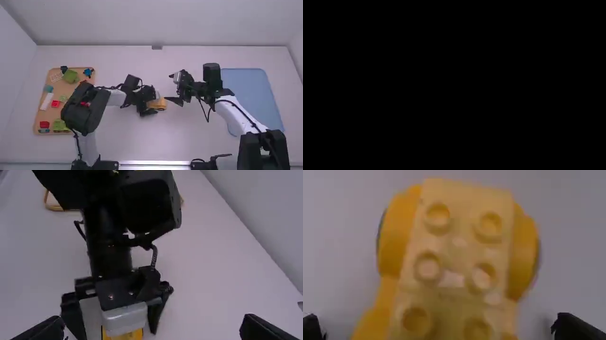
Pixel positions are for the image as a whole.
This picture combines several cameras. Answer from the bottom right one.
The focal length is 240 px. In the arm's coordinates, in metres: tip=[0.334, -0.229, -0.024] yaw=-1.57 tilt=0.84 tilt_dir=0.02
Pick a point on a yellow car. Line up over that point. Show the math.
Yellow car: pixel (451, 247)
Where the gripper would land: (439, 327)
Offset right in the image ≈ 0.005 m
Offset up in the image ≈ 0.023 m
Image right, in the arm's axes = (cos(yaw), sin(yaw)) = (cos(-1.57), sin(-1.57)) = (0.001, -1.000)
Image up, in the arm's axes = (-sin(yaw), cos(yaw)) = (1.000, 0.001)
Move = offset right × image right + offset up × image up = 0.005 × (0.001, -1.000) + 0.023 × (1.000, 0.001) = (0.023, -0.005) m
Goal = tip + move = (0.334, -0.229) + (0.023, -0.005) = (0.357, -0.234) m
Distance to move = √(0.023² + (-0.005)²) = 0.024 m
Lined up already (within 0.02 m)? 0.024 ≥ 0.02, so no
